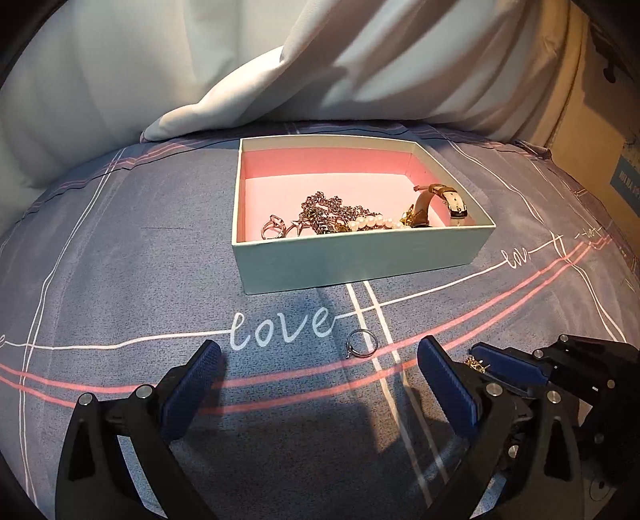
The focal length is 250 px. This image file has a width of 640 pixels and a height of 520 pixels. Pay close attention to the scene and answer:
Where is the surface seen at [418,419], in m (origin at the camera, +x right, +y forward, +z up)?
(0.057, 0.114, -0.086)

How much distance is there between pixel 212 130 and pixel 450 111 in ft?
1.490

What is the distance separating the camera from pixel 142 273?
0.157 m

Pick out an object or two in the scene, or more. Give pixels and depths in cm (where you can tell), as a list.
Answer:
- chain [332, 212]
- thin ring [361, 344]
- pale box [360, 260]: 15.8 cm
- watch [440, 202]
- blanket [120, 260]: 16.4 cm

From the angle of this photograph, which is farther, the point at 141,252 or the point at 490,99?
the point at 490,99

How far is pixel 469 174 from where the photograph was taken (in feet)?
0.985

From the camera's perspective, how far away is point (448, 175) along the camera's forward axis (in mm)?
211

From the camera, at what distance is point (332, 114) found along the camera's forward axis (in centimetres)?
33.1

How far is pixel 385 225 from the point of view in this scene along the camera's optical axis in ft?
0.703

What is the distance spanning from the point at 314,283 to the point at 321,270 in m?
0.013

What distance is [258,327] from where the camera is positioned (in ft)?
0.470

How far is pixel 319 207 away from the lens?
22.4 centimetres

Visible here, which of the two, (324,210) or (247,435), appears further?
(324,210)

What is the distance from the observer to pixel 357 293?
6.74 inches

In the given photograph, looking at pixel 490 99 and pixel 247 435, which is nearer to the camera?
pixel 247 435

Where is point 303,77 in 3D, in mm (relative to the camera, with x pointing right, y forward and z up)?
(-20, 245, 247)

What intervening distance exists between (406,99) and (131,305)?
0.449 metres

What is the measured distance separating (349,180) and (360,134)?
143 millimetres
